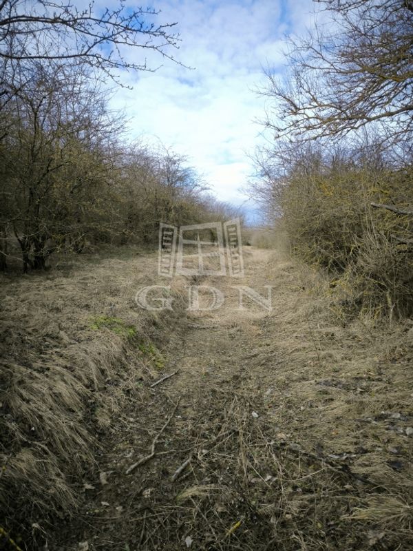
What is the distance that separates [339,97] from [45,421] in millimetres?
6140

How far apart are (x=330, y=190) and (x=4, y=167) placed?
700 cm

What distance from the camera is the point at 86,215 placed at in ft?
30.7

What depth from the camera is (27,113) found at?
21.9 ft

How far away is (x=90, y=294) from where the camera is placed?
5645 millimetres

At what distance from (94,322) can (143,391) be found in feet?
4.40

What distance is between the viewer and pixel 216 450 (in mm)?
2676

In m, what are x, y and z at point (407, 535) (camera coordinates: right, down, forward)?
(1.12, 1.44, 1.72)

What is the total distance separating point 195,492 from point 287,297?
5.92 meters

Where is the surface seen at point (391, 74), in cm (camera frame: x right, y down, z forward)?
(272, -295, 457)

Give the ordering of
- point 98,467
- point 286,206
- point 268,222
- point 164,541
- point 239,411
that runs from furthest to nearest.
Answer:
point 268,222 > point 286,206 > point 239,411 > point 98,467 > point 164,541

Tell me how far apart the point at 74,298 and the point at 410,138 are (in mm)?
6120

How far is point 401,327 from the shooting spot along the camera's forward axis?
456cm

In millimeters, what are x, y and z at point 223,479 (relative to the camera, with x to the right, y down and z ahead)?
(128, 1543, 2359)

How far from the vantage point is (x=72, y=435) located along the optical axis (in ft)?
8.41

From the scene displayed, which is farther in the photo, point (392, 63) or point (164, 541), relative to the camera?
point (392, 63)

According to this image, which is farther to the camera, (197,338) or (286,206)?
(286,206)

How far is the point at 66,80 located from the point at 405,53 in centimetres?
612

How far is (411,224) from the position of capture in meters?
4.79

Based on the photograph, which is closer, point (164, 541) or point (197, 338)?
point (164, 541)

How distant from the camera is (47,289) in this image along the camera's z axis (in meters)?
5.72

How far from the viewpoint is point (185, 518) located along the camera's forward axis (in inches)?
80.6

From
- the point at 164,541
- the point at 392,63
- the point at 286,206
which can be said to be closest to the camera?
the point at 164,541
